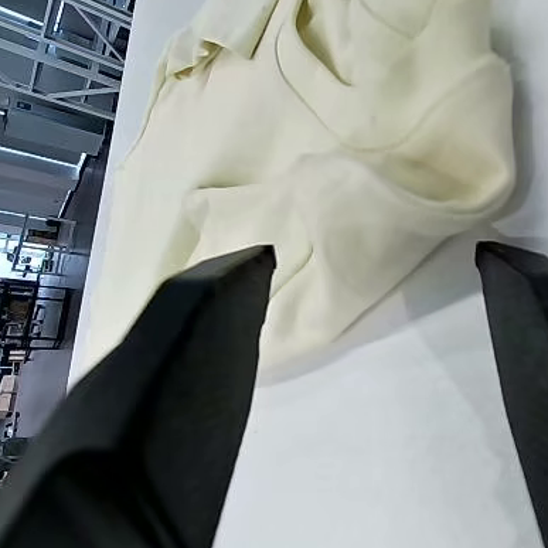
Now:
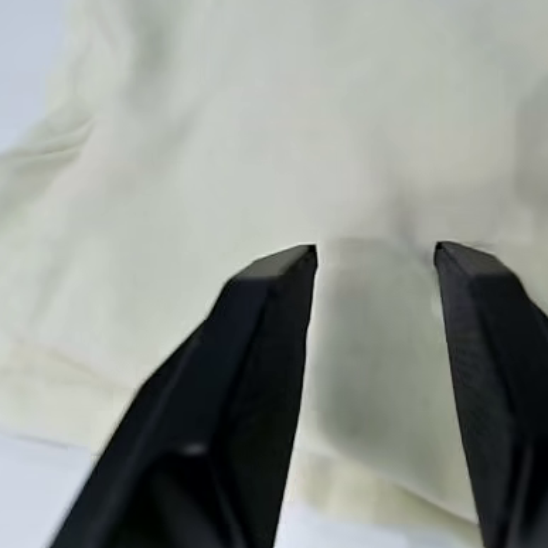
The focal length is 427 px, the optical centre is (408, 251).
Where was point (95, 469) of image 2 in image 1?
on the gripper
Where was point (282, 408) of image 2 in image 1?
on the gripper
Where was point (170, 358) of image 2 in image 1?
on the gripper
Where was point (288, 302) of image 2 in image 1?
on the gripper
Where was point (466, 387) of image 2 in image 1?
on the gripper
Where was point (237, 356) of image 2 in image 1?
on the gripper
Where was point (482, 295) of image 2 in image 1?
on the gripper
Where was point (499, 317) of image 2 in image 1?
on the gripper
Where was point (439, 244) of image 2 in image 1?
on the gripper
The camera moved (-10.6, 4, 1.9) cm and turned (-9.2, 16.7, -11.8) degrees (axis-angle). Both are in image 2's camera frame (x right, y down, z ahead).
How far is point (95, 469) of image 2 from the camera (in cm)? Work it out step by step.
Match in image 1: it moves with the camera, so can't triangulate
Estimated depth ≈ 5.7 cm
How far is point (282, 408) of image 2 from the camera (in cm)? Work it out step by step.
Match in image 1: it moves with the camera, so can't triangulate
Estimated depth ≈ 7.2 cm
